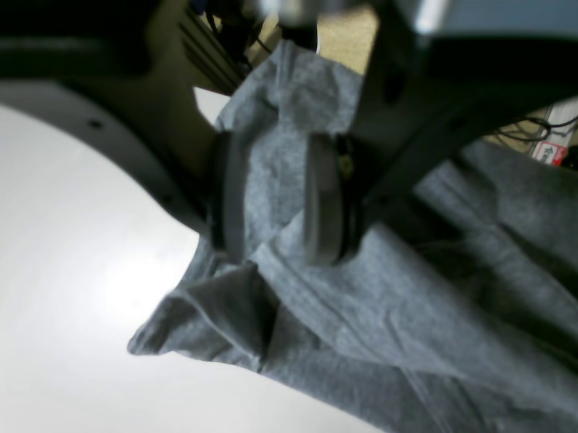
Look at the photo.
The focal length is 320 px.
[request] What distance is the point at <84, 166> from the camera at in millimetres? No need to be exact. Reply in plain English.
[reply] The distance between the lens and the point at <84, 166> is 298 mm.
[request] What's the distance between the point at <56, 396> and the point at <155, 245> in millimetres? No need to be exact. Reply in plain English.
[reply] Straight-line distance, the point at <56, 396> to the point at <155, 245>: 155 mm.
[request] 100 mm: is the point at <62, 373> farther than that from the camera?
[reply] Yes.
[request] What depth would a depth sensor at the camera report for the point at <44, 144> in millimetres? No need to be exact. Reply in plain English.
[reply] The distance between the lens and the point at <44, 144> is 309 mm.
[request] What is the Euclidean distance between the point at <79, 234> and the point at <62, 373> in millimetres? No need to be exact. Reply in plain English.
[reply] Measured point to point, the point at <79, 234> and the point at <62, 373> are 121 mm apart.
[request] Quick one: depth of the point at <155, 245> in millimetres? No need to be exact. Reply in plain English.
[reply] The distance from the camera to the point at <155, 245> comes out to 275 mm.
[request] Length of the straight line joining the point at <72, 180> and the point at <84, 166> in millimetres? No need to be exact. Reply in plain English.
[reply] The point at <72, 180> and the point at <84, 166> sit about 18 mm from each other.
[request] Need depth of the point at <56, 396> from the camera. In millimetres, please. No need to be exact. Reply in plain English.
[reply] The camera depth at the point at <56, 396> is 272 mm.
